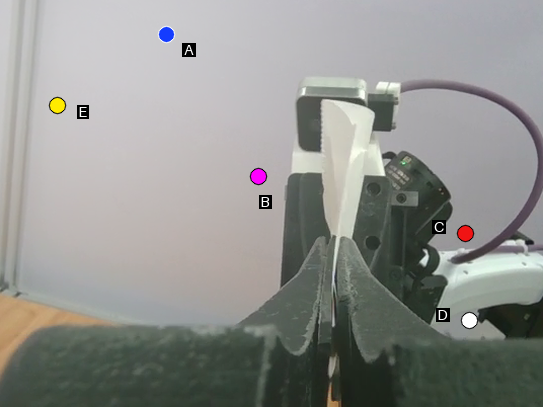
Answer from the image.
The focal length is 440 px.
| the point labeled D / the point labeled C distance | 19cm |
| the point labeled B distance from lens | 82cm |
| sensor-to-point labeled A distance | 76cm |
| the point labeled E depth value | 83cm |
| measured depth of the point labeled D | 84cm |
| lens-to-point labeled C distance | 79cm |
